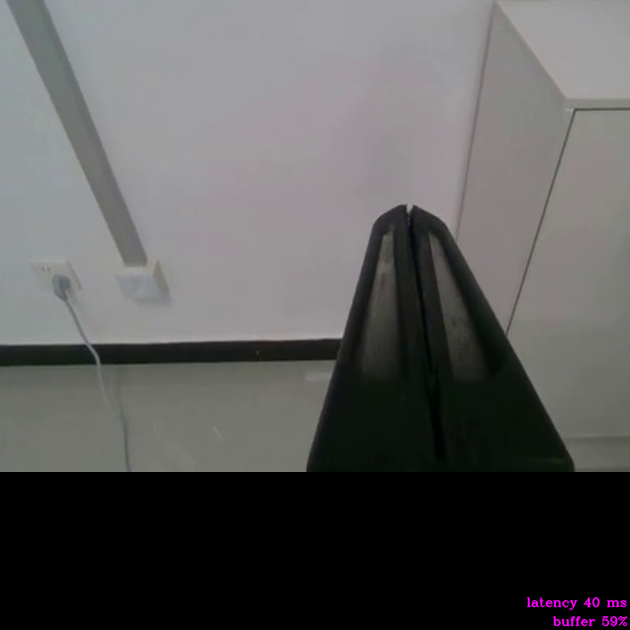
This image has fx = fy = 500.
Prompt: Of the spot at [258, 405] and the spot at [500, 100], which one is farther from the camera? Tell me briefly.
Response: The spot at [258, 405] sits farther back.

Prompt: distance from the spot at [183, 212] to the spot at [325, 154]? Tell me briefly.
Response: Looks like 28.7 cm.

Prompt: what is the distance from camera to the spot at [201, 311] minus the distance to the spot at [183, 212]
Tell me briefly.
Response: 19.0 cm behind.

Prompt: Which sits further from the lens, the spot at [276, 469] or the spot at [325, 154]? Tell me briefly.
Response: The spot at [276, 469] is deeper.

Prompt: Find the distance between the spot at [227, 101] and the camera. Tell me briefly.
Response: About 78.4 cm from the camera.

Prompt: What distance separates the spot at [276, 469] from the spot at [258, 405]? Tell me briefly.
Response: My estimate is 15.2 cm.

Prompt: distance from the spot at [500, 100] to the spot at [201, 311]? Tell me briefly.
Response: They're about 76.8 cm apart.

